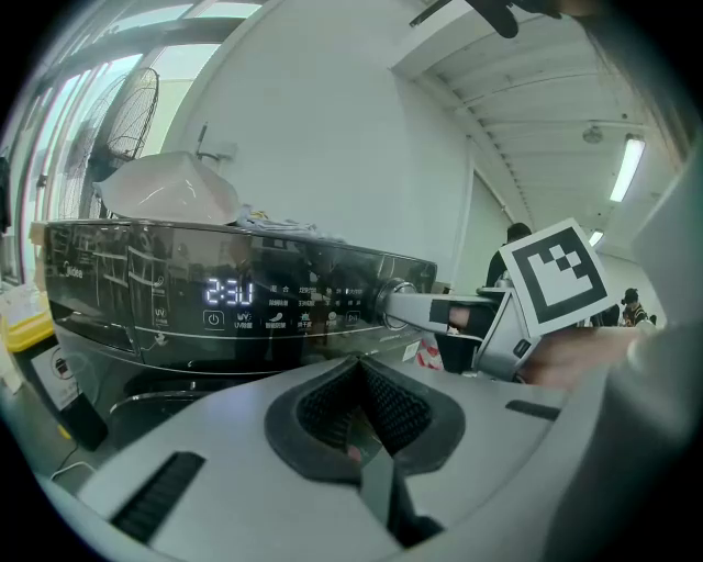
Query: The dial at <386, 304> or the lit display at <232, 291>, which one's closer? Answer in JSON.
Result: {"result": "lit display"}
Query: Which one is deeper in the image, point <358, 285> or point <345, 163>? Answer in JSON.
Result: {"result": "point <345, 163>"}
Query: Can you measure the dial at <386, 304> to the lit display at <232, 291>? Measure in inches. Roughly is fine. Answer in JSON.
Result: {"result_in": 6}
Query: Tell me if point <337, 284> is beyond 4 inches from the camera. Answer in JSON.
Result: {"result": true}
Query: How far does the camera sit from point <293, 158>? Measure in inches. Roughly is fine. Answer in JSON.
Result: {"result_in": 28}
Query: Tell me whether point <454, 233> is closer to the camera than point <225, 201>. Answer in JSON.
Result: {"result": false}
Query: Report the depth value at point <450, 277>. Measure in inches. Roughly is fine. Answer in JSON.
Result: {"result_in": 64}
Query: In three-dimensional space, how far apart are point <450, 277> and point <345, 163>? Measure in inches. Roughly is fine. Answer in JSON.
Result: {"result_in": 59}
